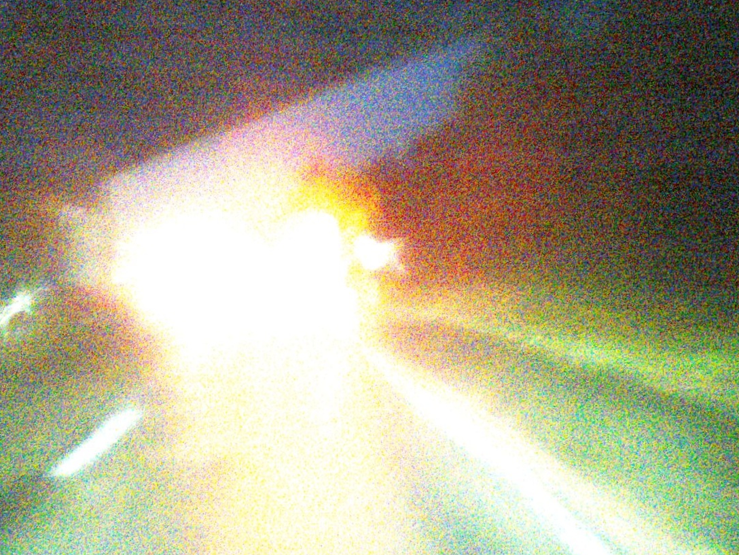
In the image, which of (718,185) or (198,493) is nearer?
(198,493)

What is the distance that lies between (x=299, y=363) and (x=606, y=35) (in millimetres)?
9959

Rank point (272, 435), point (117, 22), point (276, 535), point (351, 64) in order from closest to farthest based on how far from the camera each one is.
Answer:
1. point (276, 535)
2. point (272, 435)
3. point (117, 22)
4. point (351, 64)

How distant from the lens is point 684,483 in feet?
24.0

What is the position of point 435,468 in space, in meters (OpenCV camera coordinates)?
(0.52, 1.42, 8.63)

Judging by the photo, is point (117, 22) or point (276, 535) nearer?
point (276, 535)

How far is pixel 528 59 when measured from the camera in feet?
114

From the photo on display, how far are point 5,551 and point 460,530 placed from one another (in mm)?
2639

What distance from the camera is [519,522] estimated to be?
7.03 m

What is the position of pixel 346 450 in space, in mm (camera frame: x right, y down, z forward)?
(-195, 1423, 9471)

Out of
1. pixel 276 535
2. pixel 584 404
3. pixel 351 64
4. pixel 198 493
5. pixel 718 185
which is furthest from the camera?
pixel 718 185

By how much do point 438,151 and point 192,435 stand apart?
4588cm

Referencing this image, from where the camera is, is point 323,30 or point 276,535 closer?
point 276,535

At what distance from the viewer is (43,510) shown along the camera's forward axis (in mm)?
6929

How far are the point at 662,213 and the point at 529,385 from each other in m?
15.5

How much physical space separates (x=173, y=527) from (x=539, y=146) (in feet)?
106

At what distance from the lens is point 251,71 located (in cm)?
2496

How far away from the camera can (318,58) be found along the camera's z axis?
84.3ft

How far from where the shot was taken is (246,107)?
2852cm

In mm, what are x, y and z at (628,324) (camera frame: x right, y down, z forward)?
(5061, 871, 21720)

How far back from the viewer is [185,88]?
27.8 meters

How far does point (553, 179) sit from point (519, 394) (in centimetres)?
2300

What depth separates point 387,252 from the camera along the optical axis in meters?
55.4
